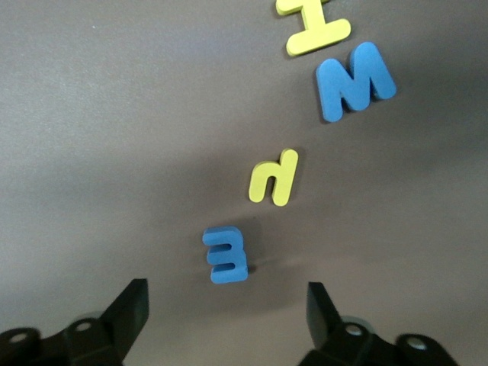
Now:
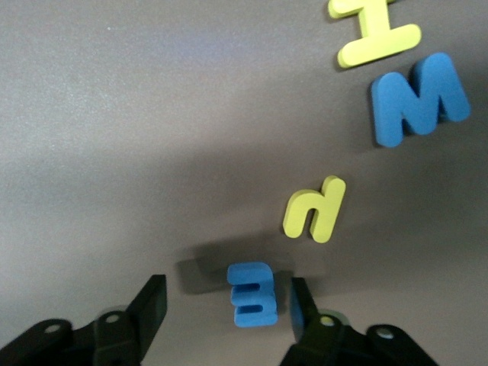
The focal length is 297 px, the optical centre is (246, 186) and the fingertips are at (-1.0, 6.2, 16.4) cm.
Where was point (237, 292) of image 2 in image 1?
[212, 252]
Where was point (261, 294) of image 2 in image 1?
[233, 253]
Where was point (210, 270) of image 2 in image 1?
[189, 234]
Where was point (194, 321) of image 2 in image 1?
[177, 281]
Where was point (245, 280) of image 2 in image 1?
[218, 242]
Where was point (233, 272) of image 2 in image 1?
[208, 235]
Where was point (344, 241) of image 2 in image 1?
[301, 204]
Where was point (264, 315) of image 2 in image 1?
[237, 272]
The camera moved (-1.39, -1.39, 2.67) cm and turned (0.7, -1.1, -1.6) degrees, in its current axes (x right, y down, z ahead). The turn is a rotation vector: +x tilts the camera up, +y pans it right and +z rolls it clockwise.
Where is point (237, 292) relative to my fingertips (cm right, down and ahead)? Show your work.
Same point in image 1: (212, 252)
Lens distortion: small
With the camera's turn undone = (212, 252) rotated by (-0.7, 1.1, 1.6) degrees = (216, 255)
Parallax in y = 255 − 292 = -37 px
Pixels from centre = 255 − 186 = 69 px
Depth = (focal length × move down − pixels from centre × move ahead) ÷ parallax = (297 × (-1.39) − 69 × 2.67) ÷ (-37) = (-412.83 − 184.23) ÷ (-37) = -597.06 ÷ (-37) = 16.1 cm
Right of the camera = (x − centre x) × depth ÷ focal length = (237 − 246) × 16.1 ÷ 297 = -0.5 cm
Down from the camera = (y − centre y) × depth ÷ focal length = (292 − 186) × 16.1 ÷ 297 = 5.7 cm
From the fingertips = (right, down, depth) − fingertips = (-0.5, 5.7, 16.1) − (-1.0, 6.2, 16.4) = (0.5, -0.5, -0.3) cm
Between the fingers? yes
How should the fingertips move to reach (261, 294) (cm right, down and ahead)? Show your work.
Same point in image 1: (233, 253)
Lens distortion: small
With the camera's turn undone = (233, 253) rotated by (-0.7, 1.1, 1.6) degrees = (237, 256)
Parallax in y = 256 − 294 = -38 px
Pixels from centre = 256 − 186 = 70 px
Depth = (focal length × move down − pixels from centre × move ahead) ÷ parallax = (297 × (-1.39) − 70 × 2.67) ÷ (-38) = (-412.83 − 186.9) ÷ (-38) = -599.73 ÷ (-38) = 15.8 cm
Right of the camera = (x − centre x) × depth ÷ focal length = (261 − 246) × 15.8 ÷ 297 = 0.8 cm
Down from the camera = (y − centre y) × depth ÷ focal length = (294 − 186) × 15.8 ÷ 297 = 5.7 cm
From the fingertips = (right, down, depth) − fingertips = (0.8, 5.7, 15.8) − (-1.0, 6.2, 16.4) = (1.8, -0.5, -0.6) cm
Between the fingers? yes
